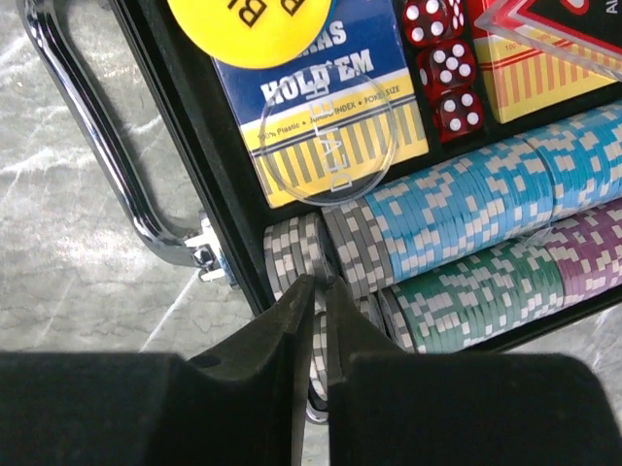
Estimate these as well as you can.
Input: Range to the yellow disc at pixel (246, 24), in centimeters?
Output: Looks like 13.0 cm.
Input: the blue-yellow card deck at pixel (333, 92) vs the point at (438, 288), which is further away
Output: The point at (438, 288) is further away.
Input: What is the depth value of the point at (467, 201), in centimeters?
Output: Close to 15.3 cm.
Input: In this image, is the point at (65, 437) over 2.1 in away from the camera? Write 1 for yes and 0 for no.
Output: 0
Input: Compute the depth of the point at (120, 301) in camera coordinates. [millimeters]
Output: About 197 mm from the camera.
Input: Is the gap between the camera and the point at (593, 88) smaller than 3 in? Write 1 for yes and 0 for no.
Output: 0
